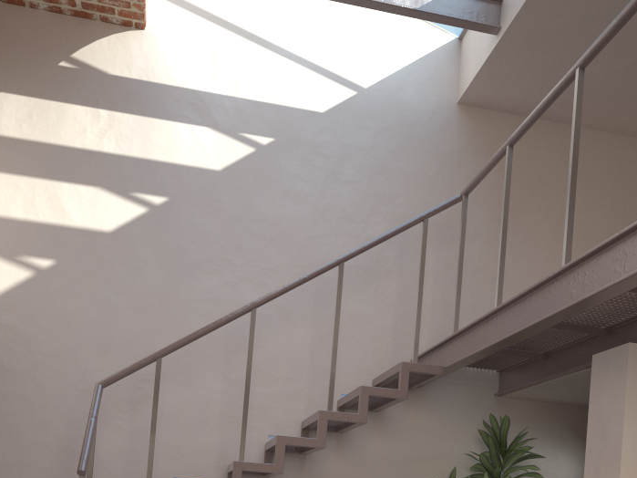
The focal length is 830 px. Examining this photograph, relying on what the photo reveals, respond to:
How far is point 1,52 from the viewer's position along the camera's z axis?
6480 mm

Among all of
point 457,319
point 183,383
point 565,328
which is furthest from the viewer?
point 183,383

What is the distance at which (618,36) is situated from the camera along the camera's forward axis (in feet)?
19.1

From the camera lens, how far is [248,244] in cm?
635

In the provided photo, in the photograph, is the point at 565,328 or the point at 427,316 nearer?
the point at 565,328

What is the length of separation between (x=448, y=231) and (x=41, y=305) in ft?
9.98

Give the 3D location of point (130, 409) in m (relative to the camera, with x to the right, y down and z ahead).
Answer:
(-1.34, 1.18, 5.88)

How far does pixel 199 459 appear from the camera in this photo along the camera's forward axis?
5.84 meters

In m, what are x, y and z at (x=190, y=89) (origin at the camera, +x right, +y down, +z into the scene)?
(-0.91, -1.02, 6.62)

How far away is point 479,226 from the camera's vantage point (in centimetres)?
667

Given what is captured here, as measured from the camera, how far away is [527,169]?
22.5 feet

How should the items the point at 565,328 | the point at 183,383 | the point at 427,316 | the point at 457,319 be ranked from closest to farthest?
the point at 565,328 < the point at 457,319 < the point at 183,383 < the point at 427,316

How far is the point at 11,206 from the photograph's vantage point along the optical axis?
618 centimetres

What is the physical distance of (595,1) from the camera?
554 cm

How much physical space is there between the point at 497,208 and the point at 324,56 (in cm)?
172

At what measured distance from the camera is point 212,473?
5.83m

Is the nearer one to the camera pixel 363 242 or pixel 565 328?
pixel 565 328

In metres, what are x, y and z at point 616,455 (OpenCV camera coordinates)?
(1.50, 1.04, 3.97)

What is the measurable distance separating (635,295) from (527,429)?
8.30 ft

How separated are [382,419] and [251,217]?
5.78 feet

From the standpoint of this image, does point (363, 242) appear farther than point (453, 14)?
Yes

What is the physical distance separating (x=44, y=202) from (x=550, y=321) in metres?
3.85

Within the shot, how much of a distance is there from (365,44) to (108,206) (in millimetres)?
2308
